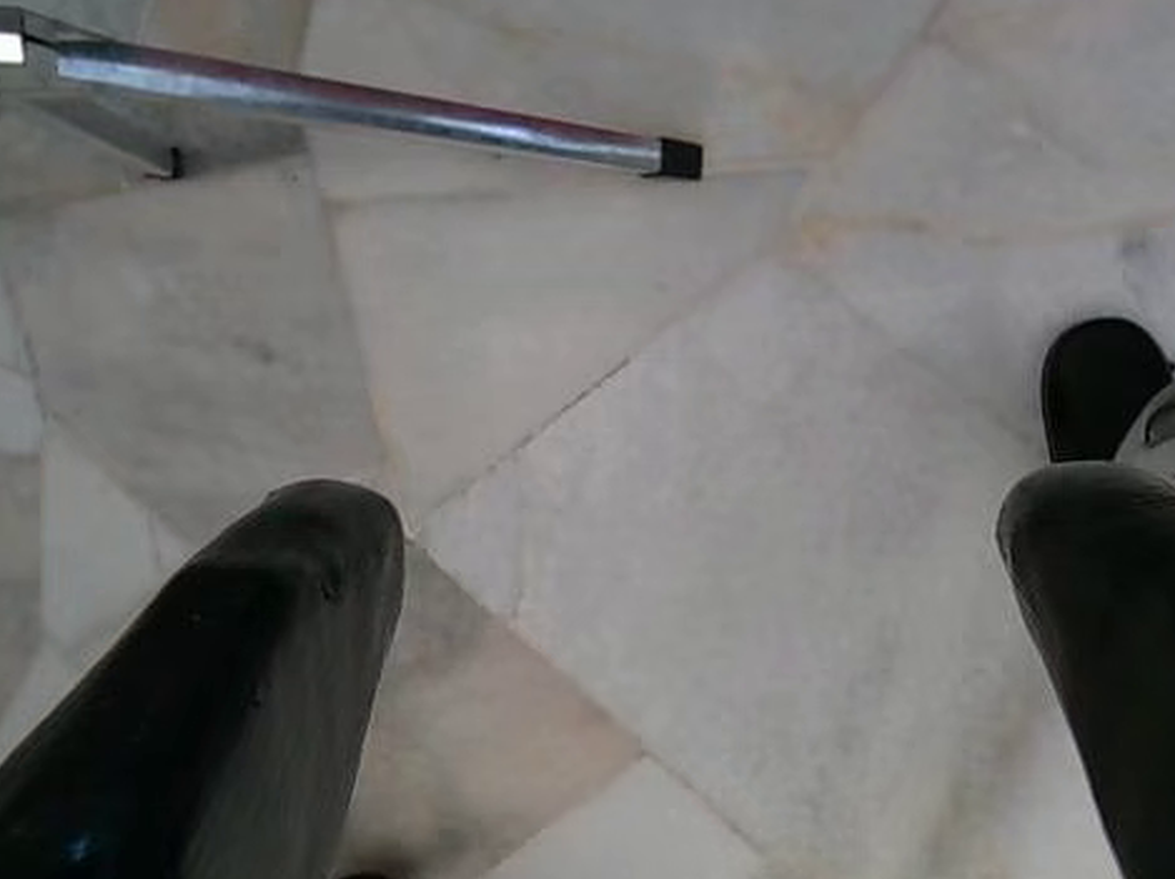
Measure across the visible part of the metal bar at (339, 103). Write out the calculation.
Actual size ≈ 35.0 cm
Edge pixels: (55, 53), (699, 168)
Size in the image = sqrt((699 - 55)^2 + (168 - 53)^2) = 654 px
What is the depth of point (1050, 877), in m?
0.632
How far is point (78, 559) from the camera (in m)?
0.828
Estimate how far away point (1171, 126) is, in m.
0.569
